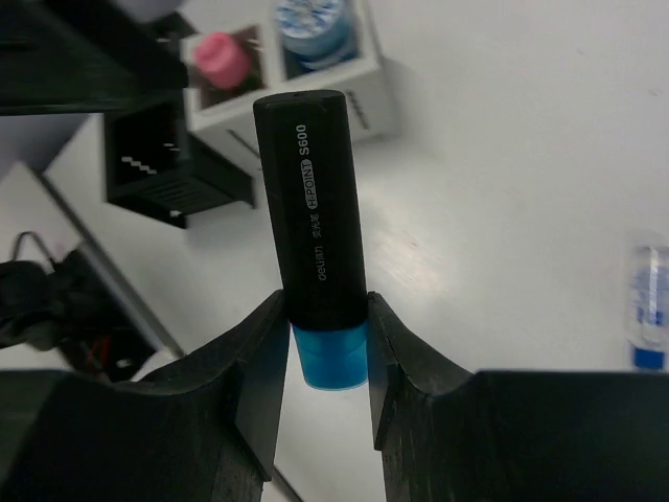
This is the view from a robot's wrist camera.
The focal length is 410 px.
Which of these two is further from the camera: the blue patterned tape roll @ <312, 21>, the spot at pixel <412, 41>?
Answer:
spot at pixel <412, 41>
The pink tube @ <225, 58>: more than 0.87 metres from the lens or not?
Answer:
no
How far back from the lens is the spot at pixel <395, 426> in meters?
Answer:
0.080
How far back from the lens is the spot at pixel <388, 242> in meters?
Answer:
0.451
